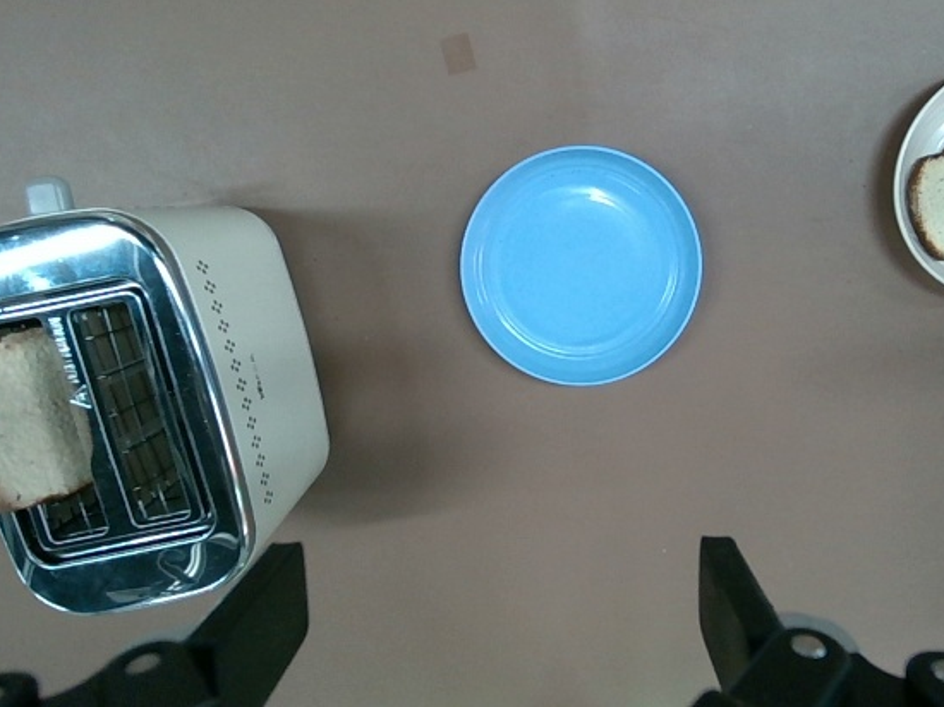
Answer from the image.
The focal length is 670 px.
tell me up or down in the wrist image to point at the blue plate near (580,256)
Answer in a sentence. For the fingers to point right at the blue plate near (580,256), the wrist-cam view says move up.
I'm trying to aim at the toaster near (169,311) — tell me the sideways and up/down shift. Answer in a sentence. To aim the arm at the toaster near (169,311), jog it 0.213 meters left and 0.037 meters up.
how much do we shift the wrist sideways to center the fingers on the blue plate near (580,256)
Answer in a sentence. The lateral offset of the blue plate near (580,256) from the gripper fingertips is 0.036 meters right.
How far forward along the approach axis does the blue plate near (580,256) sit relative to the gripper's fingertips? Answer in a sentence. To be level with the blue plate near (580,256), the gripper must still advance 0.406 meters.
how far ahead of the gripper tips is the toaster near (169,311) along its axis
Answer in a sentence. Counting only the direction the gripper points, the toaster near (169,311) is ahead of the jaw tips by 0.226 meters.
